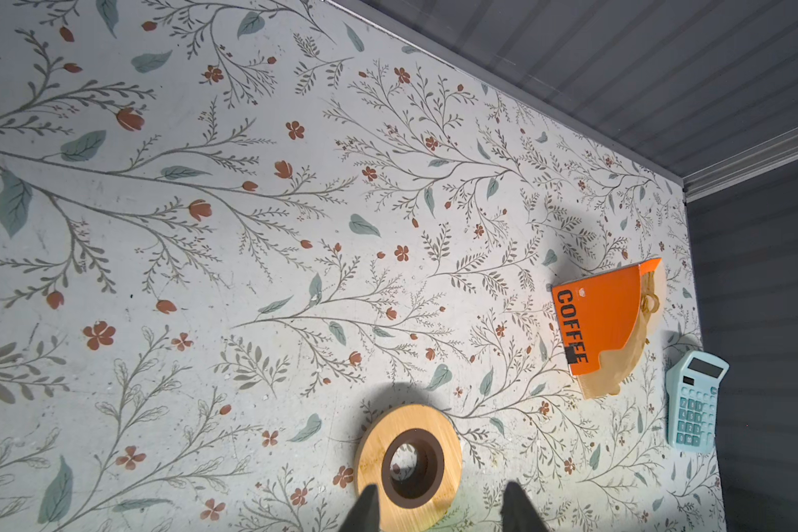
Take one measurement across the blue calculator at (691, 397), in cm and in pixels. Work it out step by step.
Real size ≈ 14.8 cm
Opposite edges: (682, 450), (701, 351)
Size in pixels = √((701 - 682)² + (450 - 351)²) = 101 px
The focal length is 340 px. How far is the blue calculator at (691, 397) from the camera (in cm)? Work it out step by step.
Distance = focal length × real size / size in pixels = 340 × 14.8 / 101 = 49.8 cm
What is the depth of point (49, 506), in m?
0.21
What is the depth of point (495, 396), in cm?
38.6
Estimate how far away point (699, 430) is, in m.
0.55
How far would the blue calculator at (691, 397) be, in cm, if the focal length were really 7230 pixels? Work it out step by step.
Distance = focal length × real size / size in pixels = 7230 × 14.8 / 101 = 1059.4 cm
